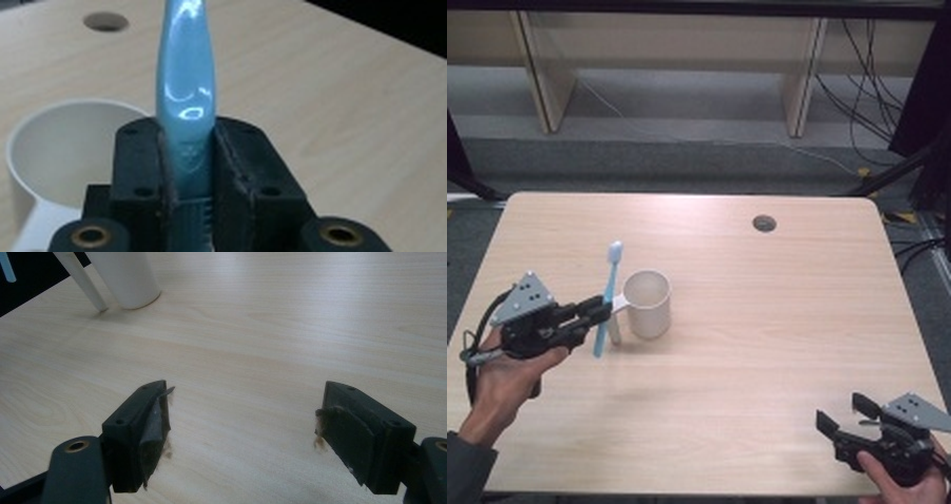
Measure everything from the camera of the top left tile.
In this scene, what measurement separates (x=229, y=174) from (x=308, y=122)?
346 millimetres

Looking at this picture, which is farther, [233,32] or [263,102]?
[233,32]

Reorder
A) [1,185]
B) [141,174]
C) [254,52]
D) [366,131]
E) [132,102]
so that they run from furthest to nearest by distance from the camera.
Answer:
[254,52], [366,131], [132,102], [1,185], [141,174]

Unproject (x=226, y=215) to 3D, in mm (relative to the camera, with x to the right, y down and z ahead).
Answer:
(0, 16, 89)

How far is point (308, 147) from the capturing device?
400 mm

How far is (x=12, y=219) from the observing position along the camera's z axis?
0.28m

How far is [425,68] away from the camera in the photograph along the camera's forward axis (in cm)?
54.7

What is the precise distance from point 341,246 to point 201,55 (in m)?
0.05

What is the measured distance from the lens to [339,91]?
1.575ft

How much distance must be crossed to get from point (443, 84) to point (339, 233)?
496 millimetres

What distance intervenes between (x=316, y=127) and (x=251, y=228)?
356 mm

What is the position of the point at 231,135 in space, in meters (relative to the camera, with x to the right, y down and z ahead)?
(0.001, 0.002, 0.098)

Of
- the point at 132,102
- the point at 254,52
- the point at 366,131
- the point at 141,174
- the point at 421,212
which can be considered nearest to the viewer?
the point at 141,174

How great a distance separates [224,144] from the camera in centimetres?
9.5

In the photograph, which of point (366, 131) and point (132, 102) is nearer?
point (132, 102)

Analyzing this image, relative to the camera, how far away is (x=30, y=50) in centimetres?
44.0

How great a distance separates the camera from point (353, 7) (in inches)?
41.83

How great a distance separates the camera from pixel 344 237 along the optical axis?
0.07 metres

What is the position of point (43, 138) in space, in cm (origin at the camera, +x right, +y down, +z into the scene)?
(-8.7, 0.6, 22.9)

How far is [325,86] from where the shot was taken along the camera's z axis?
1.577 feet

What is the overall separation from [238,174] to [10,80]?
1.200 feet

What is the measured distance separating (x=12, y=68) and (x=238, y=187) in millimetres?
384

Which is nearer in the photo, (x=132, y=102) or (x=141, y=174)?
(x=141, y=174)
